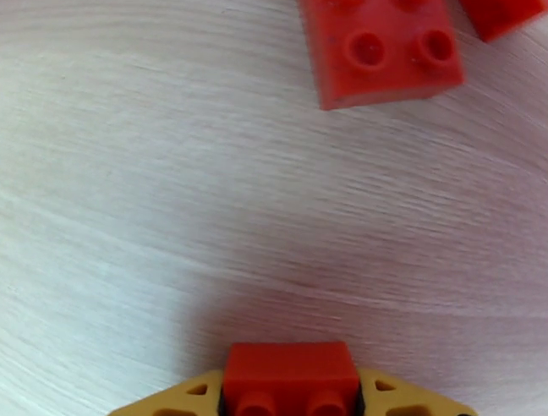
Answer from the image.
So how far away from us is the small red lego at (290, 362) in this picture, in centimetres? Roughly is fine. 8
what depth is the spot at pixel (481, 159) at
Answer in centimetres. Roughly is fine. 9
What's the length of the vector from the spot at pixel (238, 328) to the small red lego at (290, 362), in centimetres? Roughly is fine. 2
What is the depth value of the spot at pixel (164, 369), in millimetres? 92
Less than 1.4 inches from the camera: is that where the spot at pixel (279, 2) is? No.
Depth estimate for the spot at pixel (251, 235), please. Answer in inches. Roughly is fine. 3
